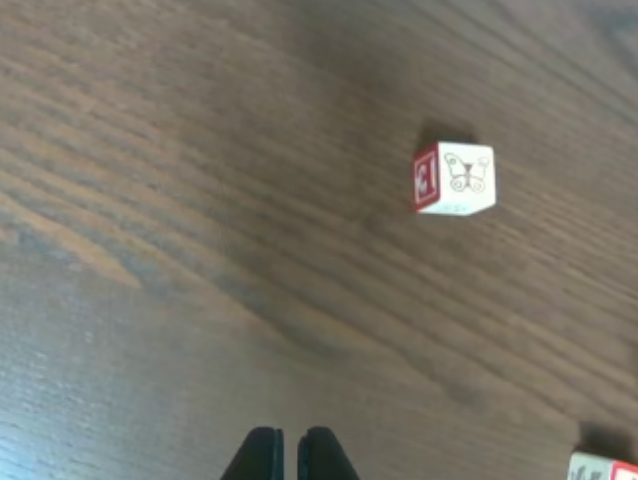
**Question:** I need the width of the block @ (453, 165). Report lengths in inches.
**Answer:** roughly 1.6 in

